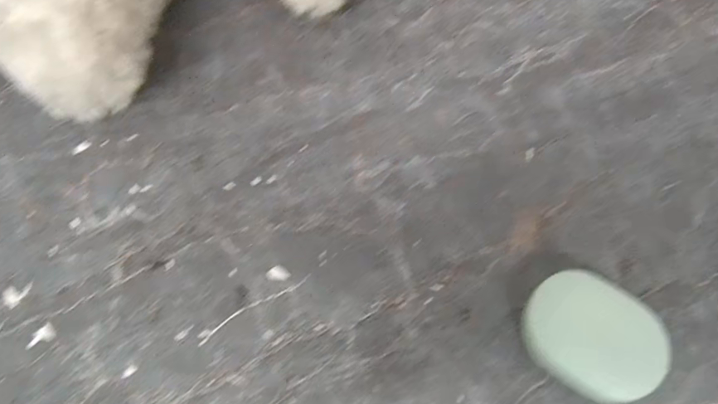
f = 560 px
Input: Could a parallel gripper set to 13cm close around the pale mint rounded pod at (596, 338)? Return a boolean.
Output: true
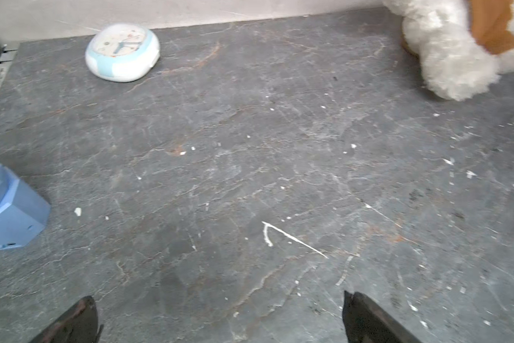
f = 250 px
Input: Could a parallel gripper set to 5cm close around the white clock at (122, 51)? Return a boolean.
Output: false
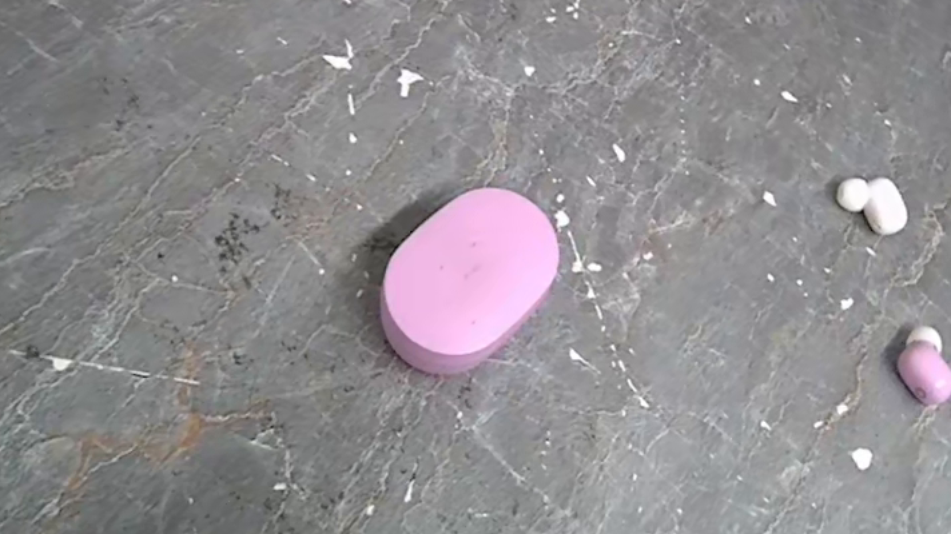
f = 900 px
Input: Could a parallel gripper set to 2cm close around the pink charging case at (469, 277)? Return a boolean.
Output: false
